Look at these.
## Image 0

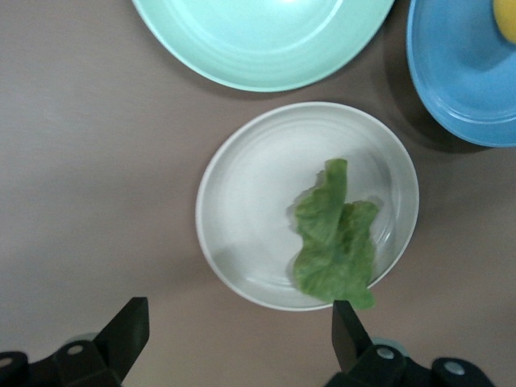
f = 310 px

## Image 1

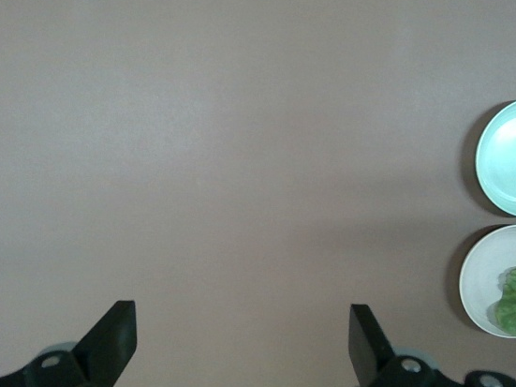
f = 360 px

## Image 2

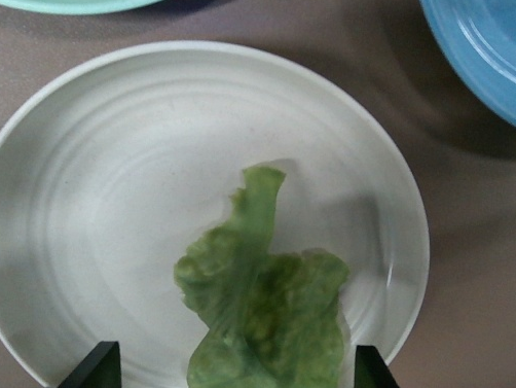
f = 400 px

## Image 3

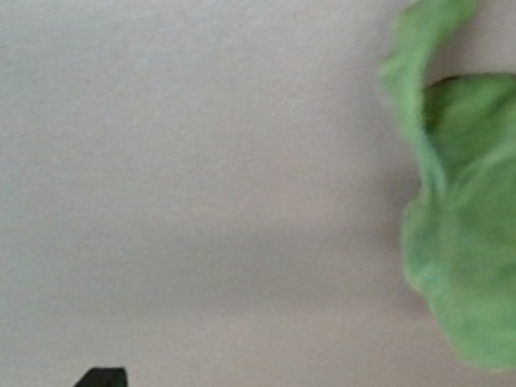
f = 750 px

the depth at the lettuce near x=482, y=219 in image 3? It's about 0.240 meters away.
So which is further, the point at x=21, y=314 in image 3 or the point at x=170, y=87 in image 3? The point at x=21, y=314 in image 3 is the more distant one.
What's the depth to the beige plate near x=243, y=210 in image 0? Close to 0.291 meters.
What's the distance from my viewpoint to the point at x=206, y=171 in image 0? Roughly 0.253 meters.
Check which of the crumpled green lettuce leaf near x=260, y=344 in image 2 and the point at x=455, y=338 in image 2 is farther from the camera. the point at x=455, y=338 in image 2
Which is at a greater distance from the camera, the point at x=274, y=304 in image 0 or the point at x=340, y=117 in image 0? The point at x=274, y=304 in image 0 is deeper.
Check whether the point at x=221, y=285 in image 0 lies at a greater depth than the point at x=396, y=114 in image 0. Yes
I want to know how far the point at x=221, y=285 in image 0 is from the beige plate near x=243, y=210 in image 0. Estimated: 0.088 meters.
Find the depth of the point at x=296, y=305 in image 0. It's 0.310 meters away.
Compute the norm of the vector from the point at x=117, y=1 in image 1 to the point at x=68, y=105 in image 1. Best guess: 0.187 meters.
